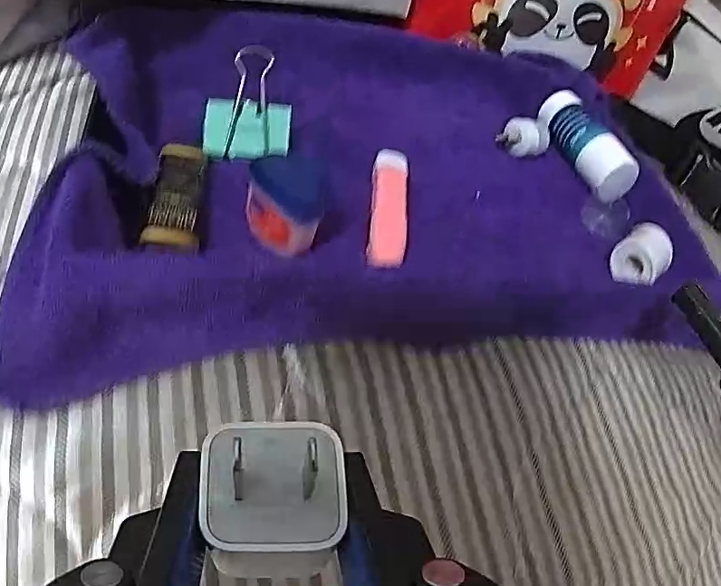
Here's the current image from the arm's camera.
Taking depth into account, what's the distance between the dark small bottle at <172, 197> and the purple towel at <324, 297>? Answer in millimeters. Leave out the unit.
79
Find the depth of the purple towel at <324, 297>. Answer in millimeters. Leave out the unit.
191
At what distance from the camera does the pink tube at <389, 208> appear? Answer in millimeters. Leave out the unit.
247
Is it the case that the white plug adapter at <272, 492> lies farther from the camera than the white roll at <641, 254>?
nope
